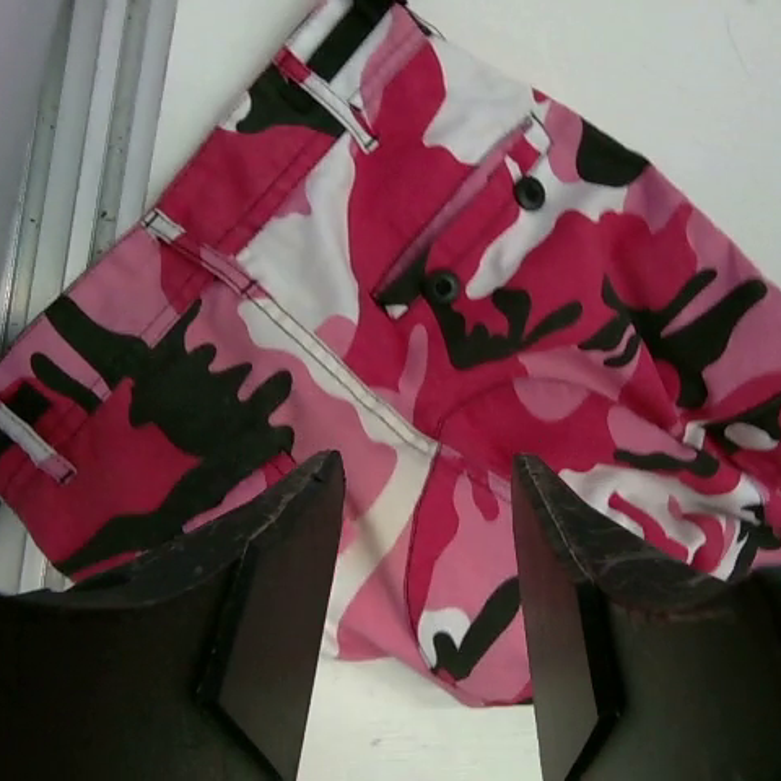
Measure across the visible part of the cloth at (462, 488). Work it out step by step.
True size ≈ 29.8 cm
Endpoints: (341, 656), (679, 192)
Size in the image = √((679 - 341)² + (656 - 192)²) = 574 px
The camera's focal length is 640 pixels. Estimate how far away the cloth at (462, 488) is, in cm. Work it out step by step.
Distance = focal length × true size / size in the image = 640 × 29.8 / 574 = 33.2 cm
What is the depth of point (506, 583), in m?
0.310
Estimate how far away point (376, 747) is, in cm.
35.3
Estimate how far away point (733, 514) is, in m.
0.379
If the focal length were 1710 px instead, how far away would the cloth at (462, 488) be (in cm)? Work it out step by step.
Distance = focal length × true size / size in the image = 1710 × 29.8 / 574 = 88.8 cm
